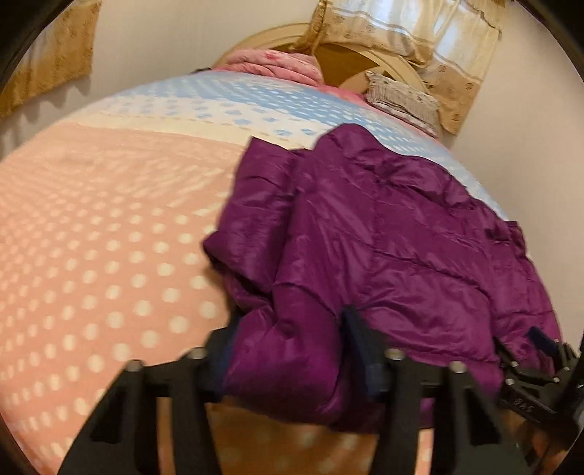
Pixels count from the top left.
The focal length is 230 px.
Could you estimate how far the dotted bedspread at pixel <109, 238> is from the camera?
12.8 centimetres
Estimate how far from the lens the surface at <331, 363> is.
8.5 centimetres
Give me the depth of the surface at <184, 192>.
18.1 centimetres
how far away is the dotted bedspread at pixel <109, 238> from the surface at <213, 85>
69.5 centimetres
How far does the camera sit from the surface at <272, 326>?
9.4 centimetres
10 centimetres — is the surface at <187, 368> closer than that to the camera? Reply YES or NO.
YES
